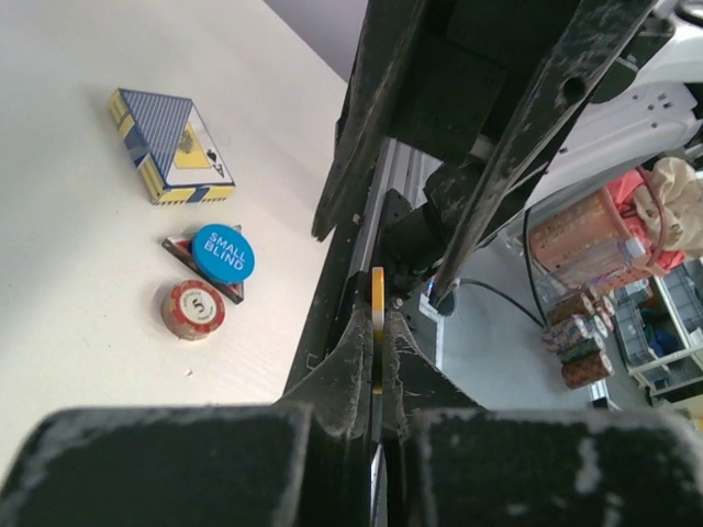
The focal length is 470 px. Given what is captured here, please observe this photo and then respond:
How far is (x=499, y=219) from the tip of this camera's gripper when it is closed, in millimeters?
82

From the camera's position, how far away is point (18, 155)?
311 millimetres

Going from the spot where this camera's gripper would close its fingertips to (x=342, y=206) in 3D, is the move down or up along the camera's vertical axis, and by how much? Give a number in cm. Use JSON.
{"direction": "up", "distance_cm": 3.8}

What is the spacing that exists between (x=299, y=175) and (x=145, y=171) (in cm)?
17.9

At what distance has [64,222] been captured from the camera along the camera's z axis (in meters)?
0.31

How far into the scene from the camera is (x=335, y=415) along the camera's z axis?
72 mm

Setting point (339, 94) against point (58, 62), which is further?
point (339, 94)

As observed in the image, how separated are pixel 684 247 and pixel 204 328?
944mm

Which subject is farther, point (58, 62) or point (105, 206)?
point (58, 62)

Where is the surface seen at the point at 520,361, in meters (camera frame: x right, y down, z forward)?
(0.237, 0.138, 0.644)

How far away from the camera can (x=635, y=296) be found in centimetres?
412.8

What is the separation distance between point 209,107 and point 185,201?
13.1 cm

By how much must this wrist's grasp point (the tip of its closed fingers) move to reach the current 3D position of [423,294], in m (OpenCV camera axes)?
(0.076, 0.018, 0.399)

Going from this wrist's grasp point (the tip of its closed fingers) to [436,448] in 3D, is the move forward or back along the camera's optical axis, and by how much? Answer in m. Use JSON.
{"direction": "back", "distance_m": 0.117}

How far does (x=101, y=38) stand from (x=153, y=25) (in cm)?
7.1

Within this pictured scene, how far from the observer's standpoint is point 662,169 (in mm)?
815

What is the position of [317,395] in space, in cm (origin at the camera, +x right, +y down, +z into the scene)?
(-0.6, 2.3, 8.2)

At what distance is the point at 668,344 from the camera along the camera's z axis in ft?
12.47

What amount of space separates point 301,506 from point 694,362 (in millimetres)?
4664

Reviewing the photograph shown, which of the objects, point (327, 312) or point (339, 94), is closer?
point (327, 312)

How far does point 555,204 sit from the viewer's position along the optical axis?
0.83 m

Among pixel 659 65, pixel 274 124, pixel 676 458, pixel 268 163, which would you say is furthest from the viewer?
pixel 274 124

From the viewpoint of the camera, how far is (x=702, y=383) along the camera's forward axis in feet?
11.74

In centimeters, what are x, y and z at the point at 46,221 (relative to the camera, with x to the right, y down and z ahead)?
(-18.7, -2.6, 30.3)

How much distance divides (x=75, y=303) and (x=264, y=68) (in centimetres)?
37.5

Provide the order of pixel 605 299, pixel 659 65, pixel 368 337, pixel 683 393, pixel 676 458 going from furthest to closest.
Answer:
pixel 683 393
pixel 605 299
pixel 659 65
pixel 368 337
pixel 676 458

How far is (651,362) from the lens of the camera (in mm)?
3714
